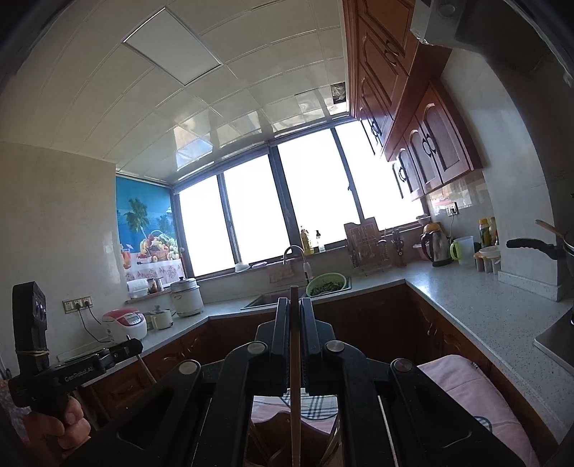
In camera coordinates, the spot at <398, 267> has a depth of 1.412 meters.
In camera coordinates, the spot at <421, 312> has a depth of 0.896 meters.
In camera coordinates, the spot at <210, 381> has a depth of 0.060 meters.
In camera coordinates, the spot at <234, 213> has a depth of 2.066 meters.
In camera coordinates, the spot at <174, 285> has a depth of 1.532 meters.
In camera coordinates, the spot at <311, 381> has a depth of 0.063 meters.
